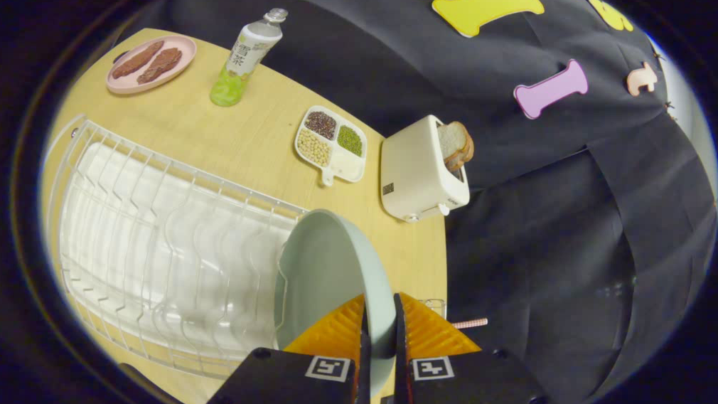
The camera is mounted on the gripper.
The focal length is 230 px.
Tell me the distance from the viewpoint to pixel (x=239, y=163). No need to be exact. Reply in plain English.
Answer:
Somewhere near 33 centimeters.
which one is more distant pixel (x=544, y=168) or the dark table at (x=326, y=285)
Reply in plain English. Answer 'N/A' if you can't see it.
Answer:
N/A
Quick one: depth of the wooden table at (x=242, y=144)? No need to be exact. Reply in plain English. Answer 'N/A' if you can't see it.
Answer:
I'd estimate 34 centimeters.
